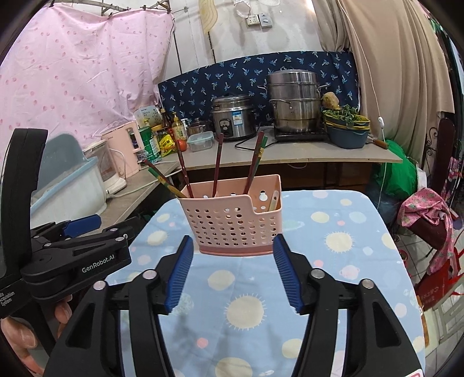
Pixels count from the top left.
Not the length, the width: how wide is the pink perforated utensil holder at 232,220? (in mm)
178
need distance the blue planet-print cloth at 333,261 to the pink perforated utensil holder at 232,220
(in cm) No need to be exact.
21
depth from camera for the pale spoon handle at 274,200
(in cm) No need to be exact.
34
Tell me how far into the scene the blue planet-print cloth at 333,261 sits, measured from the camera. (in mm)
291
